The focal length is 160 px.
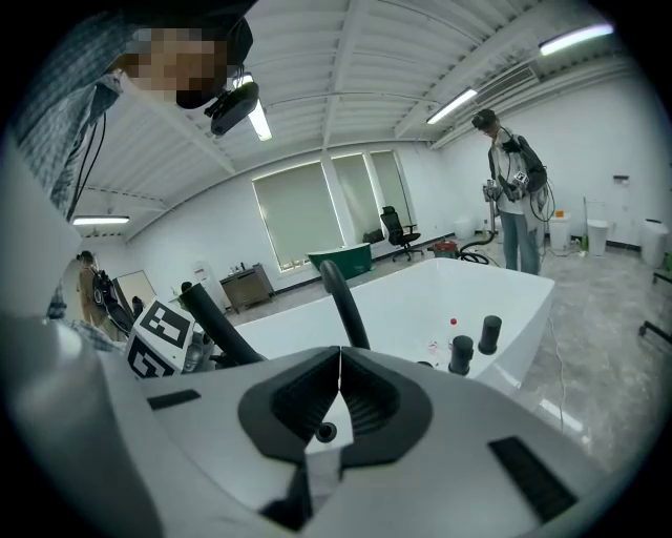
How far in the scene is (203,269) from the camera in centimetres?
279.8

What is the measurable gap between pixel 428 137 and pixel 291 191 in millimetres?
3739

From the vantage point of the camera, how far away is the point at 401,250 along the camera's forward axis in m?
3.574

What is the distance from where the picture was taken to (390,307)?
94.5cm

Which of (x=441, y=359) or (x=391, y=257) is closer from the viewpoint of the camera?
(x=441, y=359)

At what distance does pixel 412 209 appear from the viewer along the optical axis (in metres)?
3.622

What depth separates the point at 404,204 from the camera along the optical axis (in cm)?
369.6

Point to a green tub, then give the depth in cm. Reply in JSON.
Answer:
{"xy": [341, 256], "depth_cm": 283.6}

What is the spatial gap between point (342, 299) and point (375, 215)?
375.3 centimetres

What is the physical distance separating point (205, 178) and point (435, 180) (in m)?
5.462

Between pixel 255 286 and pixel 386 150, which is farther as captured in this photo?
pixel 386 150

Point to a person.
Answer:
(509,200)

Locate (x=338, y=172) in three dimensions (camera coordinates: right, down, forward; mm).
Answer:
(-31, -2152, 3243)

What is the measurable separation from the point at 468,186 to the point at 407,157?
1.702m

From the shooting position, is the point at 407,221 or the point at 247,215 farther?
the point at 407,221

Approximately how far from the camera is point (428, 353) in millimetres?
792

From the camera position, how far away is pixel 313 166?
122.55 inches

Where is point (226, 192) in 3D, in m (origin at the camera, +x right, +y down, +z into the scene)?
(-2.433, -1.613, 2.758)

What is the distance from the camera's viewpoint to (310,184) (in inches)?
125.34
